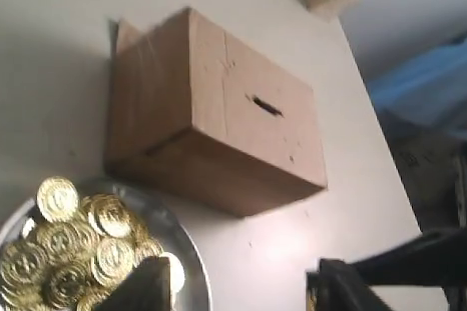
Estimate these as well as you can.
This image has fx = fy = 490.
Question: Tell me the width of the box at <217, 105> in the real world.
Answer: 15.8 centimetres

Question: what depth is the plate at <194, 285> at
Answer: 44.1 centimetres

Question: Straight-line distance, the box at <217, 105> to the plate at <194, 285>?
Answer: 16.3 centimetres

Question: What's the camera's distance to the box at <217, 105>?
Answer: 40.2 centimetres

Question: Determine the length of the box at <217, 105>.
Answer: 22.2 centimetres

